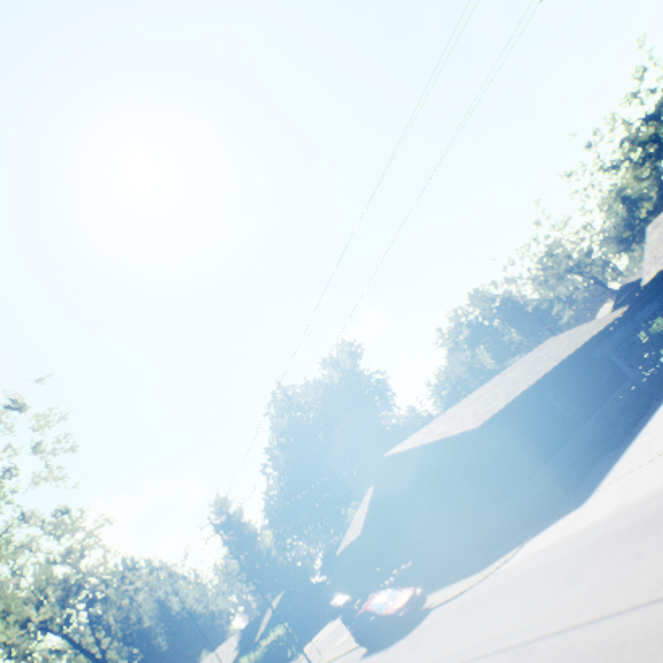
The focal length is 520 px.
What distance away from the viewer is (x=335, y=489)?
77015 millimetres

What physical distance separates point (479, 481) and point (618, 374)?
14.6m

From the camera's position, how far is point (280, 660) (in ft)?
141

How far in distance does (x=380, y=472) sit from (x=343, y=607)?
29021mm

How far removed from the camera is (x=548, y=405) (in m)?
28.3

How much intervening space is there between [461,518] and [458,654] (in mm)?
13682

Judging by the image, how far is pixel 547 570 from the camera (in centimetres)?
1377

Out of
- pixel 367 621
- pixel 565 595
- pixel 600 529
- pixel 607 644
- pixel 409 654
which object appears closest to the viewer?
pixel 607 644

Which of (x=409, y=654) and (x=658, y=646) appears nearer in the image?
(x=658, y=646)

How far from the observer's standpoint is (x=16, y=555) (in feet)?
71.5

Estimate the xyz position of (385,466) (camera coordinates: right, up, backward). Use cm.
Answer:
(313, -791, -2902)

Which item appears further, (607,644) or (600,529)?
(600,529)

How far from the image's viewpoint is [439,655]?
45.8ft

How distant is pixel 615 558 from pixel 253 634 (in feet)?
189

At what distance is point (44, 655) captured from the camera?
24765 millimetres

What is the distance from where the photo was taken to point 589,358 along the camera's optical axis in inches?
1300

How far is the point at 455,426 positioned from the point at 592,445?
782 cm

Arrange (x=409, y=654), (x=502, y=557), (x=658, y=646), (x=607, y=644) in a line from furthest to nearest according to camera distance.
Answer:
(x=502, y=557)
(x=409, y=654)
(x=607, y=644)
(x=658, y=646)

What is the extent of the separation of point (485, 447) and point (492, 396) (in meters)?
5.11

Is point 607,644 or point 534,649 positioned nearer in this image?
point 607,644

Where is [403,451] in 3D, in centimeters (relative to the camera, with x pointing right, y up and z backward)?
(383, -655, -2693)

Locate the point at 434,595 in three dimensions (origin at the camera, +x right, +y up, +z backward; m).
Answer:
(4.62, -11.94, -22.00)

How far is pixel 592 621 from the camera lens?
357 inches
